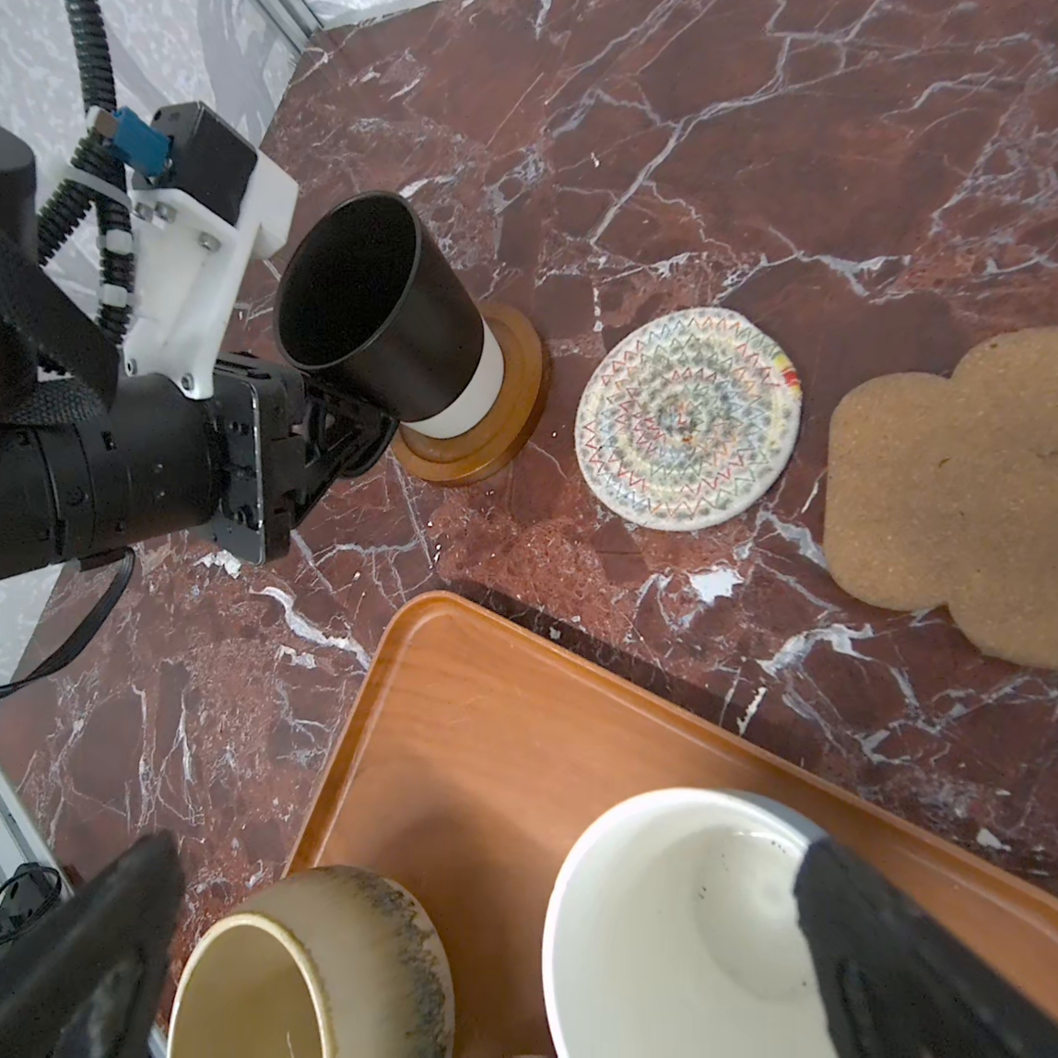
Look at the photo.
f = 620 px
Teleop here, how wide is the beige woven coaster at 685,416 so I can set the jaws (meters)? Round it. about 0.10 meters
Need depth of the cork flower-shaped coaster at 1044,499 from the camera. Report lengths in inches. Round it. about 9 inches
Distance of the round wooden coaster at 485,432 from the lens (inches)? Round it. about 14 inches
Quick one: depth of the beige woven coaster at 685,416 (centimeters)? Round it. about 30 centimeters
